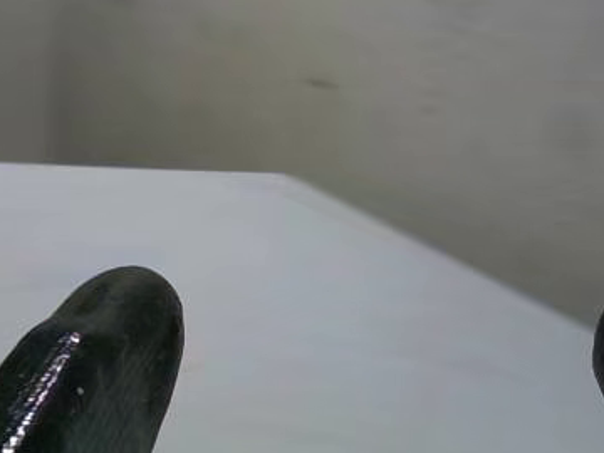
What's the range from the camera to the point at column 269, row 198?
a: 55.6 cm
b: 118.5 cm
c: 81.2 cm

c

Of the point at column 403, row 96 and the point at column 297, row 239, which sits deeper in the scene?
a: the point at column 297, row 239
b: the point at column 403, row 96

b

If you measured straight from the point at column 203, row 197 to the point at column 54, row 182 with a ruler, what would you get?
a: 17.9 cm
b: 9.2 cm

a

